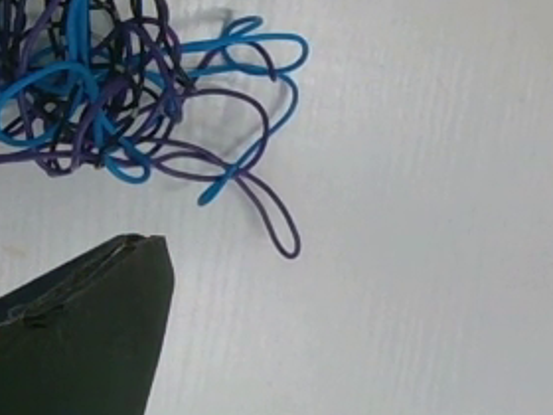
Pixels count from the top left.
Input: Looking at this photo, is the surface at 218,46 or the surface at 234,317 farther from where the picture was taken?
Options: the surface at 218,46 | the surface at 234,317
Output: the surface at 234,317
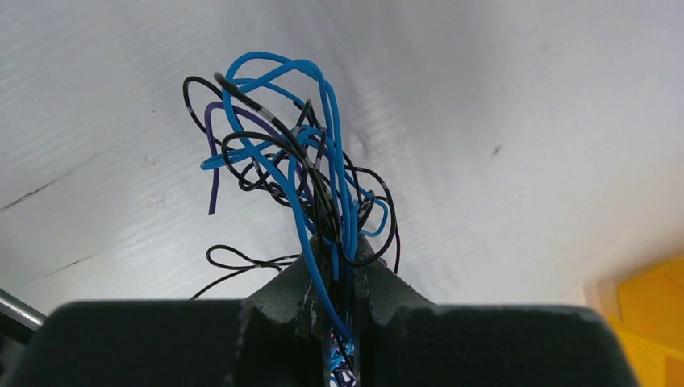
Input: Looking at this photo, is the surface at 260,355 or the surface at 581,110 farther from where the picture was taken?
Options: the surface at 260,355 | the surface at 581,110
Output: the surface at 581,110
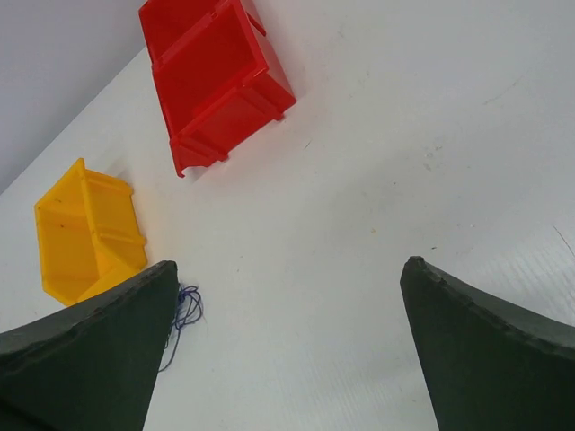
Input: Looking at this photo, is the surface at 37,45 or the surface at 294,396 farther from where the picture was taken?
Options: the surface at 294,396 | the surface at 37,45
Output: the surface at 37,45
